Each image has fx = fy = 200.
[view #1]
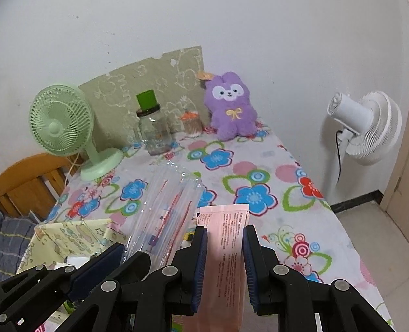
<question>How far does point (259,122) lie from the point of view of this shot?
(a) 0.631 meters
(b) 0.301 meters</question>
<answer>a</answer>
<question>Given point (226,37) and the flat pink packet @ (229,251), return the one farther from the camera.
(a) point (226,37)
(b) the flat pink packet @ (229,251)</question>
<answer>a</answer>
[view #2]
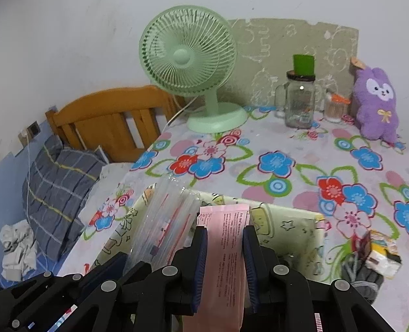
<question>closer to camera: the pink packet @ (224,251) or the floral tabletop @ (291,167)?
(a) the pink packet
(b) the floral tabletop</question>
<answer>a</answer>
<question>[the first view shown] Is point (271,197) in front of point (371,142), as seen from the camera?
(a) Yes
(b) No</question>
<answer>a</answer>
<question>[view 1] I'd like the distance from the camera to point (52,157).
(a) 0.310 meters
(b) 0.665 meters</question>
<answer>b</answer>
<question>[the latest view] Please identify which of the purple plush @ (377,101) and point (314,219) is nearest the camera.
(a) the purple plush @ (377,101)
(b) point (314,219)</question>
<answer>b</answer>
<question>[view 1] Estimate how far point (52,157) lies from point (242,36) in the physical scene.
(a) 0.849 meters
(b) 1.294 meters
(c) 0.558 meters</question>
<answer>a</answer>
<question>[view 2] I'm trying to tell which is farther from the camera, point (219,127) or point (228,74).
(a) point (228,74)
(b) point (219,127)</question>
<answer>b</answer>
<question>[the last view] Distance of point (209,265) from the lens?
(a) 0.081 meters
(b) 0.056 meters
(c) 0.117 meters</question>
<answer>c</answer>
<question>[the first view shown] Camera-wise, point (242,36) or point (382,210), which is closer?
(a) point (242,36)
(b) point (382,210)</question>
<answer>a</answer>
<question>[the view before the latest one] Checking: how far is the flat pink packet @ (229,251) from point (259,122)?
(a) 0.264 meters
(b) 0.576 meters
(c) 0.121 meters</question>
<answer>b</answer>
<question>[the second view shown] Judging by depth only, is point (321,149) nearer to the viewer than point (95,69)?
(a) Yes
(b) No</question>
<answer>a</answer>
